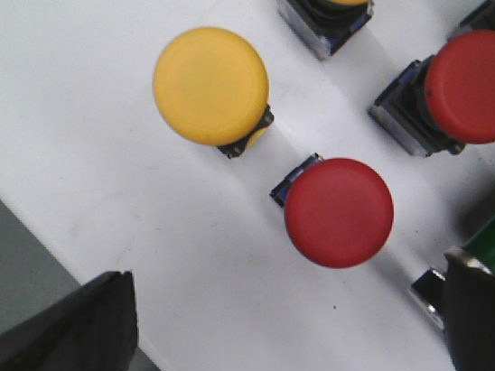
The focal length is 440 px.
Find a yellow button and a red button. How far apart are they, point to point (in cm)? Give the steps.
Yellow button: pixel (211, 81), depth ≈ 14.5 cm
Red button: pixel (338, 205), depth ≈ 15.1 cm
Difference across the image ≈ 5.9 cm
Depth difference = 15.1 − 14.5 = 0.6 cm
Total distance = √(difference across the image² + depth difference²) = √(5.9² + 0.6²) = 5.9 cm
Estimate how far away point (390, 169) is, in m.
0.228
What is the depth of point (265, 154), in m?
0.222
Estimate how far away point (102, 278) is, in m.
0.090
